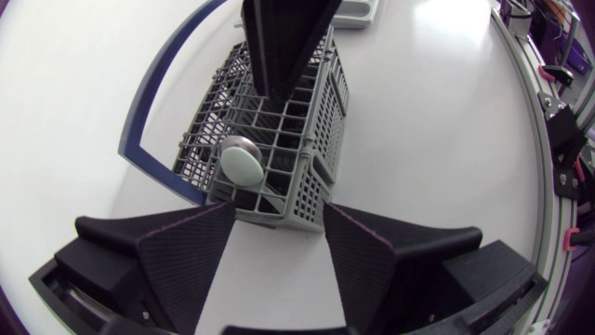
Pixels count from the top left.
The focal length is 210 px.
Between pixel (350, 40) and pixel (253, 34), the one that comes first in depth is pixel (253, 34).
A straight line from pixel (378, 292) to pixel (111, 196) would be 70.3 centimeters long.
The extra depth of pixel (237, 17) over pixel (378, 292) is 61.8 centimeters.
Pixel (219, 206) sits 8.9 centimeters from the camera.
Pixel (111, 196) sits 45.7 centimeters from the camera.
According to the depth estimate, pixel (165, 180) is 11.8 centimeters from the camera.
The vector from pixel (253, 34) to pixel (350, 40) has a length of 31.8 centimeters.
